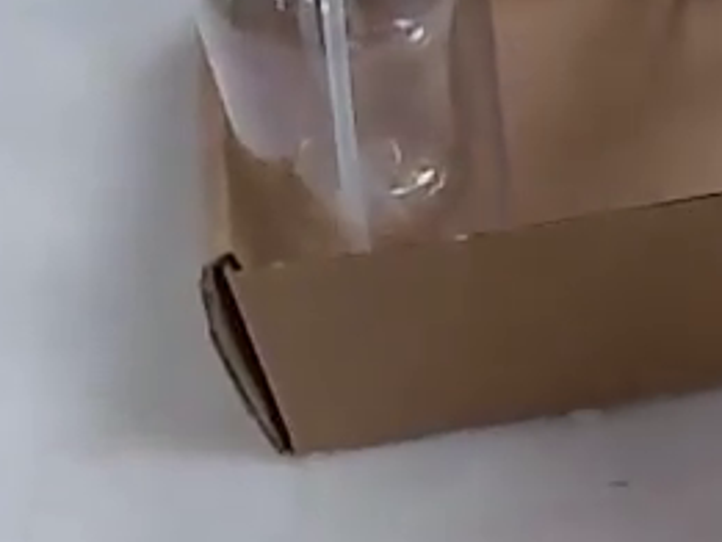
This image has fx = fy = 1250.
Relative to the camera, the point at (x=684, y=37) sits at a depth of 327 millimeters.
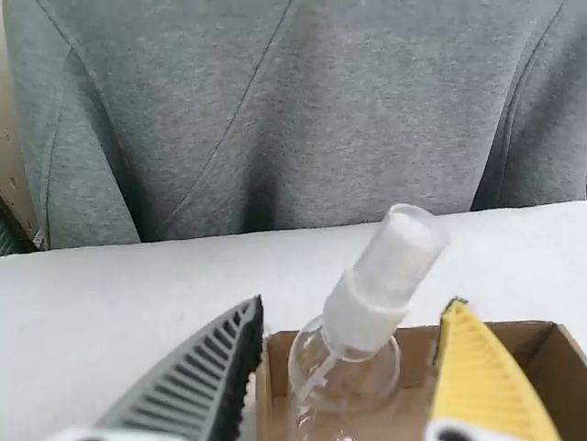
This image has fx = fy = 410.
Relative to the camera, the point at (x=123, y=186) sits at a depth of 336 millimeters.
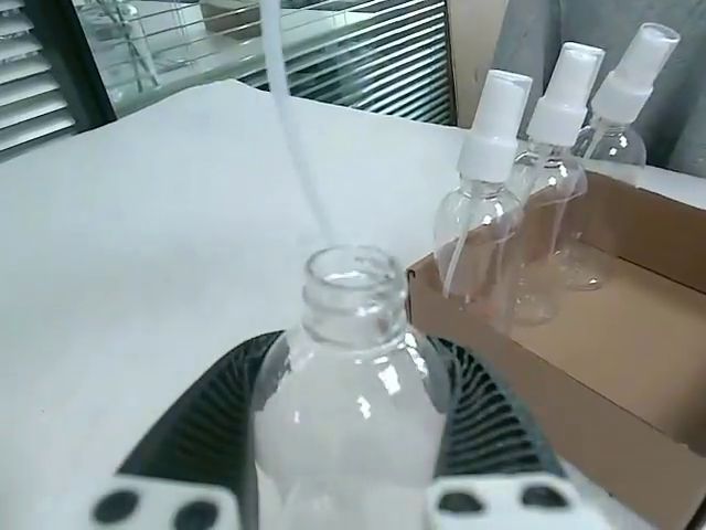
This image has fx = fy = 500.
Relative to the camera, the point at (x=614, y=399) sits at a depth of 268 millimeters.
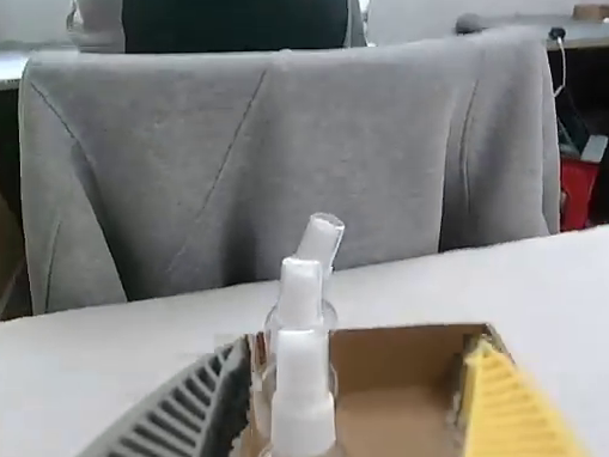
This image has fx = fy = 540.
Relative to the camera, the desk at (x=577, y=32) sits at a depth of 1826 millimeters.
